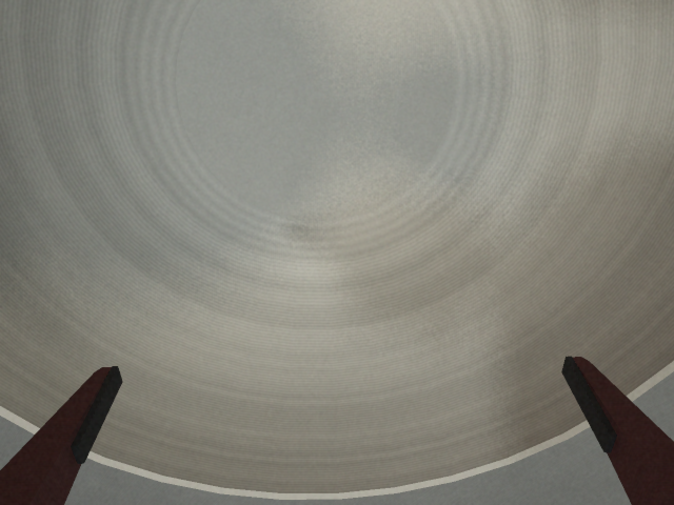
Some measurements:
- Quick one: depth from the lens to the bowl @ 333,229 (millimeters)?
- 170 millimeters.
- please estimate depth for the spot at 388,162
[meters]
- 0.158 meters.
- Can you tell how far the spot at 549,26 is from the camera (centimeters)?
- 12.9 centimeters.
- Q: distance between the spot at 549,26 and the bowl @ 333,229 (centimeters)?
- 8.2 centimeters.
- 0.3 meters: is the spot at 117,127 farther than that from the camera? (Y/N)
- N.
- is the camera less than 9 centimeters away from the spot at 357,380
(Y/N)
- N.
